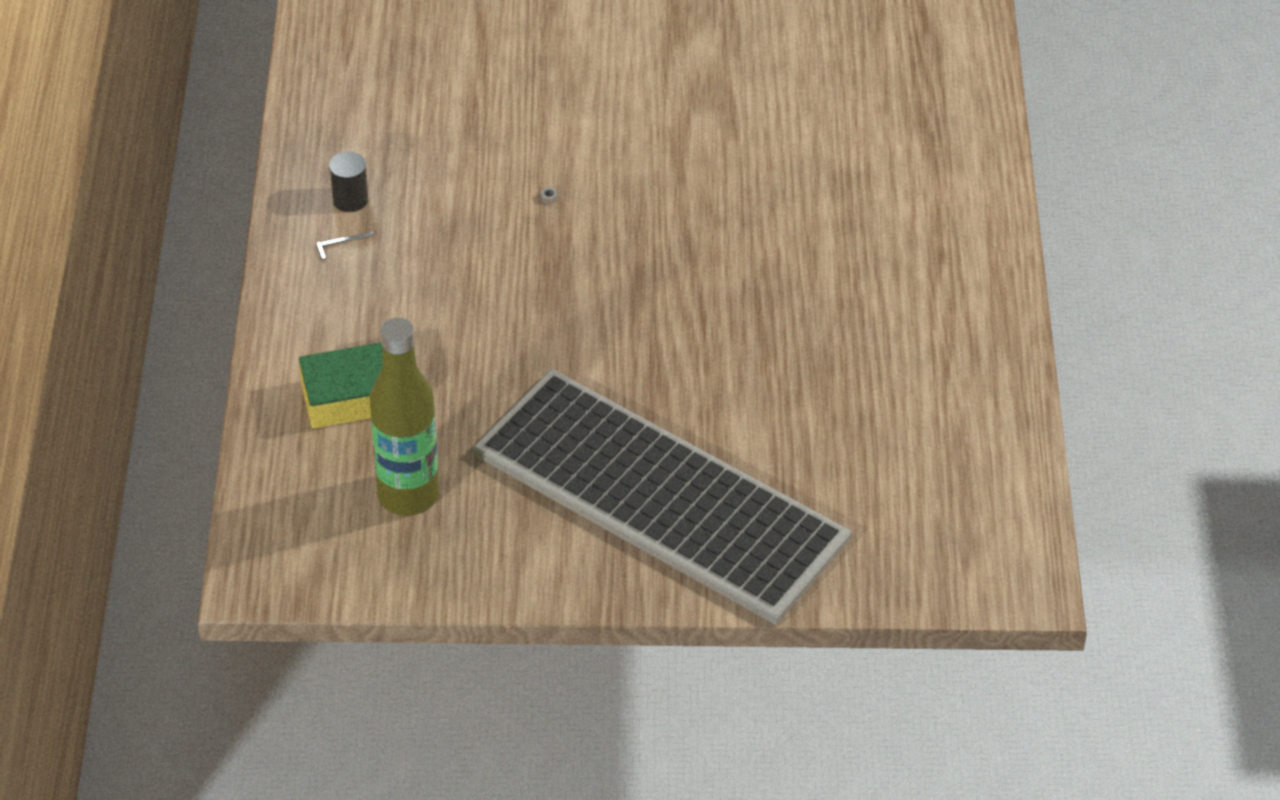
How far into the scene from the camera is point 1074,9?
14.652ft

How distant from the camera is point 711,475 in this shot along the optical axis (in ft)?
9.73

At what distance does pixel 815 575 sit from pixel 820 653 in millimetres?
798

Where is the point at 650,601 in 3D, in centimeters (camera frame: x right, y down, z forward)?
(1.0, 19.0, 288.3)

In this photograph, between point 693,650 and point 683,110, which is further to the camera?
point 693,650

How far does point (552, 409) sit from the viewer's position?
302.4 cm

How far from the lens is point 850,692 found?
364.0 centimetres

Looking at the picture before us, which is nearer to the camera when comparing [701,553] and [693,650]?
[701,553]

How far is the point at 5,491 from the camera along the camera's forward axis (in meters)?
3.10

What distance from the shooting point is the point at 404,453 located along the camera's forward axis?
9.450 ft

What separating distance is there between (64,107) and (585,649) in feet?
2.93

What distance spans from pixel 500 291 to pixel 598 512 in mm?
323

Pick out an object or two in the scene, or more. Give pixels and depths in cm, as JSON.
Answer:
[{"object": "sponge", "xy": [340, 383], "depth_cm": 301.0}, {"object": "cylinder", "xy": [349, 182], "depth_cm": 319.1}]

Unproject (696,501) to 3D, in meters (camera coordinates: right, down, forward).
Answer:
(0.054, 0.098, 2.948)

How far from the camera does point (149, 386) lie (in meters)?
3.95

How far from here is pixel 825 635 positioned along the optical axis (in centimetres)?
287.0

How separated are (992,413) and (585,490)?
0.42 meters

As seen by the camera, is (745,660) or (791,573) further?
(745,660)
